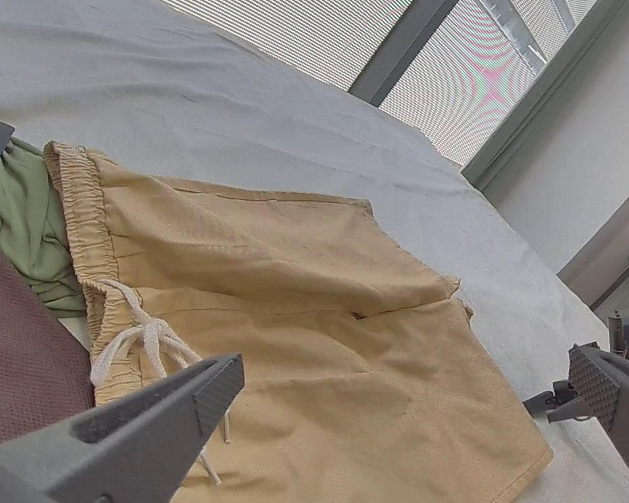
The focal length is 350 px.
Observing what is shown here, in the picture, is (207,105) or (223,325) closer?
(223,325)

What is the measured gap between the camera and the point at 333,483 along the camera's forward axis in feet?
0.798

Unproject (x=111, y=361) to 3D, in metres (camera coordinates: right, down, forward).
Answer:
(-0.123, 0.068, 0.203)

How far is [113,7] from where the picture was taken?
61.4 centimetres

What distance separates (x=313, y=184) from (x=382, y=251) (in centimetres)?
16.1

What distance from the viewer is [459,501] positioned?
0.262 metres

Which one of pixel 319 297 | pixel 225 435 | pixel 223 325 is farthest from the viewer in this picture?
pixel 319 297

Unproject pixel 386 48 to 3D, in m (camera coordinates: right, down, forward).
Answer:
(0.290, -0.887, 1.343)

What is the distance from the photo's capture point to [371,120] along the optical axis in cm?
118.6

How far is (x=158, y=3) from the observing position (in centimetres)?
81.8

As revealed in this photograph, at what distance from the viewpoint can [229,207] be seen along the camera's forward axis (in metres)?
0.397

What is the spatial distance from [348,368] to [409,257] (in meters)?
0.275

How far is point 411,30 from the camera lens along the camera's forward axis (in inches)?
49.28

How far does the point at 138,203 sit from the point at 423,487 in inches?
12.39

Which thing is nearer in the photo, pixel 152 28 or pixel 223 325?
pixel 223 325

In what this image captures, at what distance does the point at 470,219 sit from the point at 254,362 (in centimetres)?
84.7

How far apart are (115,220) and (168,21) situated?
781 mm

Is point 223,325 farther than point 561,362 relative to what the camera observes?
No

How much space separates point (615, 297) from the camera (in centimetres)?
188.5

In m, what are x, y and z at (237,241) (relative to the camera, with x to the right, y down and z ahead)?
(-0.061, -0.007, 0.282)

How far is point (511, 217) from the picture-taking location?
196.0 cm

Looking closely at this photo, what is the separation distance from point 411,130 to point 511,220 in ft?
3.262

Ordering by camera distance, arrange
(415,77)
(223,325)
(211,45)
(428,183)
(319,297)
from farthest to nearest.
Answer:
(415,77) > (428,183) > (211,45) > (319,297) > (223,325)
